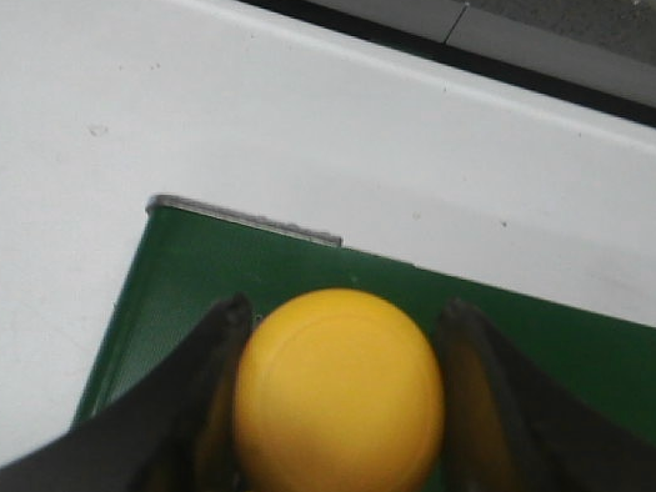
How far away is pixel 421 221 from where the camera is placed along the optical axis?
1.136 feet

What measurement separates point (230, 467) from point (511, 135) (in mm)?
324

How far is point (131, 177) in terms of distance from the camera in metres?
0.32

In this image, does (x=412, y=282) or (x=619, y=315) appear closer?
(x=412, y=282)

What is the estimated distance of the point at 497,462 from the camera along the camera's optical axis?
8.8cm

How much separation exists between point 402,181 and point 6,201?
0.21m

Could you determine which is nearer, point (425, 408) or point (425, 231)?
point (425, 408)

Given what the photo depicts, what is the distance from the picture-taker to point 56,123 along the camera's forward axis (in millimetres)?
322

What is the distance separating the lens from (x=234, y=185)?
330mm

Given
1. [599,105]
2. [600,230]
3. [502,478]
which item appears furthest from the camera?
[599,105]

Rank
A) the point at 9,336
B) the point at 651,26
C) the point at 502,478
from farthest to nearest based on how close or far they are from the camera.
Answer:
the point at 651,26 → the point at 9,336 → the point at 502,478

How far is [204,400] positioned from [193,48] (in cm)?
30.5

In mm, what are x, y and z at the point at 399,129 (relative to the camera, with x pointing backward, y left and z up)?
(-367, -43, 71)

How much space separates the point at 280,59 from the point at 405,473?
30.7cm

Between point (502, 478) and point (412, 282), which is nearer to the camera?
point (502, 478)

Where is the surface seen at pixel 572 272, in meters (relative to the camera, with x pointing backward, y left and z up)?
(-0.355, -0.142, -0.015)

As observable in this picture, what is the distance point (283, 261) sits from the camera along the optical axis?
0.25 meters

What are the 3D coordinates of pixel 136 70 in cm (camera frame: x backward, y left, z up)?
(-34.3, 10.8, 9.9)

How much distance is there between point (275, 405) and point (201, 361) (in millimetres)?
16

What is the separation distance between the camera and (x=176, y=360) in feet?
0.32

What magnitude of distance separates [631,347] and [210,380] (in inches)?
9.00

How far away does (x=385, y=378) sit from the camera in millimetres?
107

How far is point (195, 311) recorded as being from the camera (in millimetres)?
234
